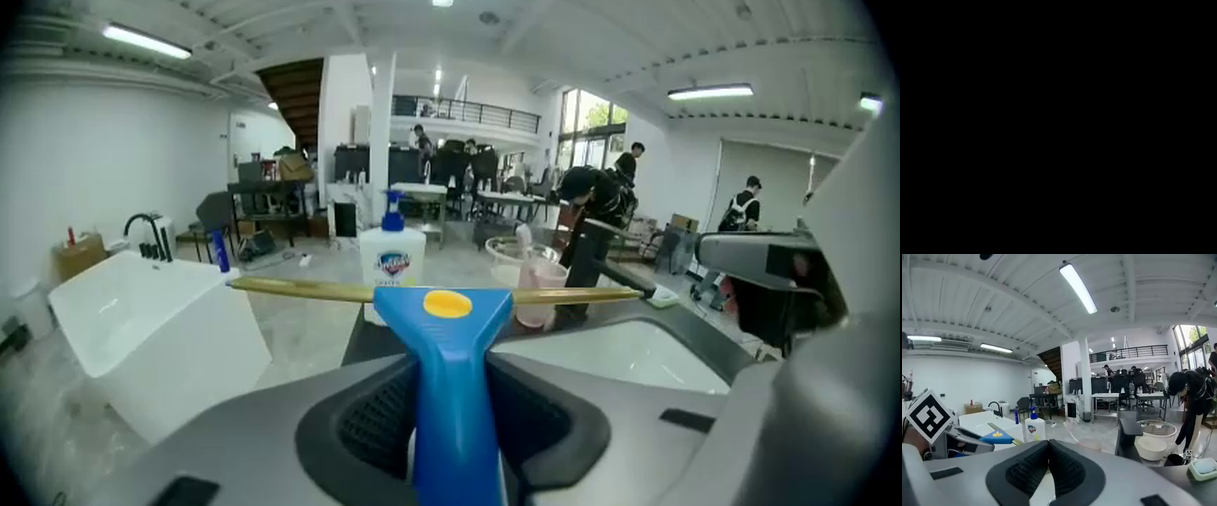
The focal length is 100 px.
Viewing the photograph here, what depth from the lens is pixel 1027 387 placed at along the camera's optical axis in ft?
19.01

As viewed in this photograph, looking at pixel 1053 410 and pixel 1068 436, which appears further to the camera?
pixel 1053 410

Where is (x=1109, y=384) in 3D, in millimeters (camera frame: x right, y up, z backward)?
(1532, -107, -2890)

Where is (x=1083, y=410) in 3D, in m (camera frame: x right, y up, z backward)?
(0.801, -0.977, -3.109)

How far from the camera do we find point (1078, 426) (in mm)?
2632

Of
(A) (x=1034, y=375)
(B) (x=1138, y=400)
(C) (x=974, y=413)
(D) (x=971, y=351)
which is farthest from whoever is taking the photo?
(A) (x=1034, y=375)

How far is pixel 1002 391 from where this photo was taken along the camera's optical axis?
4.54m

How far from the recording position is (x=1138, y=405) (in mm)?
2462

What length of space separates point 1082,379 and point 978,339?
4107 millimetres

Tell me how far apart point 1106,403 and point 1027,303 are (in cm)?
370.2

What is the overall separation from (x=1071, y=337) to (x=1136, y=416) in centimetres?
335.2

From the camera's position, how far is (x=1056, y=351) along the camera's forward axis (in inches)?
179.14

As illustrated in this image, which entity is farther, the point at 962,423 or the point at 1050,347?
the point at 1050,347

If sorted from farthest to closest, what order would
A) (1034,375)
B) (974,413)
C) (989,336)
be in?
(1034,375)
(989,336)
(974,413)

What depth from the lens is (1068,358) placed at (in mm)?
4303

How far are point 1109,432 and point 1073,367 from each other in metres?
3.18

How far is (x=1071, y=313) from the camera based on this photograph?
2.53 metres

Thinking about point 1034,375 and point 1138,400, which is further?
point 1034,375

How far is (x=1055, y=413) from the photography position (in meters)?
3.99

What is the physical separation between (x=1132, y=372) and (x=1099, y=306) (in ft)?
6.66

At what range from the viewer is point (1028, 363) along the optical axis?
5.36 metres

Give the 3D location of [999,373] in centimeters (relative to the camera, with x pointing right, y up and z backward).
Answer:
(-306.3, 37.2, -448.1)

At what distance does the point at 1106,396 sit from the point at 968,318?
14.307ft
